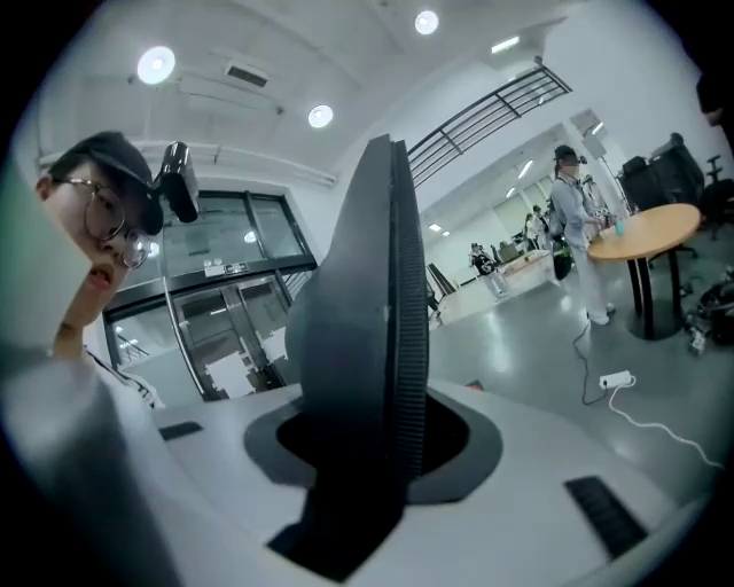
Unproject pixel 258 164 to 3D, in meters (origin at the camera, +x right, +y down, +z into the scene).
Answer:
(-2.359, -2.582, 2.668)

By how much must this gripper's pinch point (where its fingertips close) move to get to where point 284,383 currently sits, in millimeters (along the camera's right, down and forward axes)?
(-1253, 1256, 2005)

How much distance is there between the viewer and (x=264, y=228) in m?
3.036

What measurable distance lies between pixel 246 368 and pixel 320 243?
263.0 cm

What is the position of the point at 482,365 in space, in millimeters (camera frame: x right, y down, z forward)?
(1243, 858, 1717)

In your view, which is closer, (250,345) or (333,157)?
(250,345)

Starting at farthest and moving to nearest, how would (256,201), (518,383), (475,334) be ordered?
(256,201) → (475,334) → (518,383)

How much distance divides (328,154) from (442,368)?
5.138 metres

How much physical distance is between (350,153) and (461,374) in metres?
5.379

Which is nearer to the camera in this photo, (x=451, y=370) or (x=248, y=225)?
(x=451, y=370)

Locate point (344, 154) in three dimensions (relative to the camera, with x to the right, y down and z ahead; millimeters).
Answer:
(-781, -3601, 3823)

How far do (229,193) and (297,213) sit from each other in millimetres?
1502

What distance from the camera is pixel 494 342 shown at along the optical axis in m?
1.982

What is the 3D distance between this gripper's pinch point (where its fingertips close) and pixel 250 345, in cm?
261.9

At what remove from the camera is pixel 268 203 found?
11.046 ft

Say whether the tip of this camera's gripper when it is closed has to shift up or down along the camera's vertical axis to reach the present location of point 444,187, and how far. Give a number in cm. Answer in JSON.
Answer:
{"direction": "up", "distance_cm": 206.2}

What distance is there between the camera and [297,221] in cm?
350.2

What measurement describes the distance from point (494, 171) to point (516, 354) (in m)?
3.600

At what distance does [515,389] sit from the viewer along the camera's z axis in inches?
43.64

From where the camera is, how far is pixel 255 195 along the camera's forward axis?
306.7 cm

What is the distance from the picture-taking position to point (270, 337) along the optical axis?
225.7cm

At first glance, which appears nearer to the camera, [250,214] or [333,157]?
[250,214]

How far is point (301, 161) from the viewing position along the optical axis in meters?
3.349

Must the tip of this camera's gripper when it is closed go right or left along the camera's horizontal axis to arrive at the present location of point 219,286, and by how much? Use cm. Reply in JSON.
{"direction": "left", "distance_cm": 216.6}

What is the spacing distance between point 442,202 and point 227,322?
14.253 ft

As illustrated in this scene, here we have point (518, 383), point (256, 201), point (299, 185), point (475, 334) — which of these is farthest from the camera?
point (299, 185)

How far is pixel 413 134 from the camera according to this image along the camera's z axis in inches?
118.81
